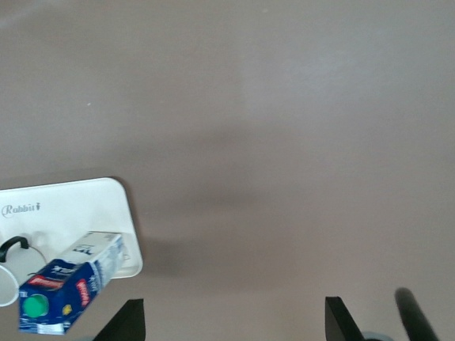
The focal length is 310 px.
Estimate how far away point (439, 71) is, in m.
0.519
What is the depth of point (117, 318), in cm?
12.8
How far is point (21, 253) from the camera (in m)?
0.619
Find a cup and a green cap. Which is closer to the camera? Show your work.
Cup: at (24, 261), depth ~ 61.0 cm
Green cap: at (36, 306), depth ~ 44.3 cm
Depths: 44.3 < 61.0
Closer to the camera: green cap
